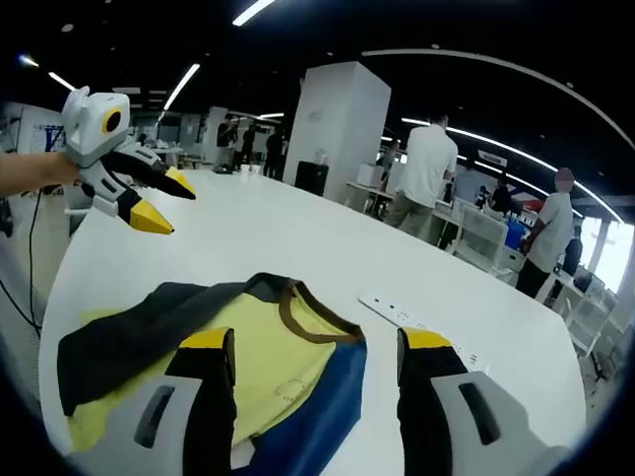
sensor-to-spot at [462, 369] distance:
6.1 cm.
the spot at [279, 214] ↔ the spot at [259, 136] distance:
493.3 cm.
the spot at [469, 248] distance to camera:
142.2 cm.
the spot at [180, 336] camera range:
20.0 cm.
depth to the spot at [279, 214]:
76.4 cm.
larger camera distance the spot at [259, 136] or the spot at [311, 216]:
The spot at [259, 136].
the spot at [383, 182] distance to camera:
248.3 cm.
